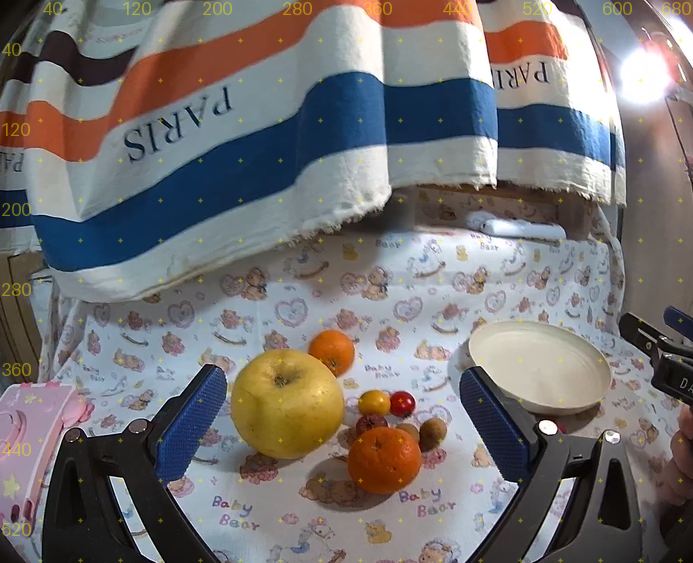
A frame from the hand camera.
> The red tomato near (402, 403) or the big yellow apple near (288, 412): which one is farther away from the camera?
It would be the red tomato.
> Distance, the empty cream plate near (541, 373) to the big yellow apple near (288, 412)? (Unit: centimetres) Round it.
28 cm or so.
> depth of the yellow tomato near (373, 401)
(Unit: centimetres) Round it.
Somewhere near 22 cm.
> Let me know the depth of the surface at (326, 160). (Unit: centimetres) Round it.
18 cm, roughly.
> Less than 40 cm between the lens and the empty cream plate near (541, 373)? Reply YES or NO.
YES.
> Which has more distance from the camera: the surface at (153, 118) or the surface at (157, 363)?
The surface at (157, 363), it's more distant.
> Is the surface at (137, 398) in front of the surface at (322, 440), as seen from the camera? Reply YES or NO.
NO.
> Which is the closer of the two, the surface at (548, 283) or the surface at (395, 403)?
The surface at (395, 403) sits closer.
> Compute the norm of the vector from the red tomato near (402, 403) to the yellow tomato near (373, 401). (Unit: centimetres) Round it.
They're about 3 cm apart.
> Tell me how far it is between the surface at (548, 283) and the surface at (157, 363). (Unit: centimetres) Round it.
Estimated: 57 cm.
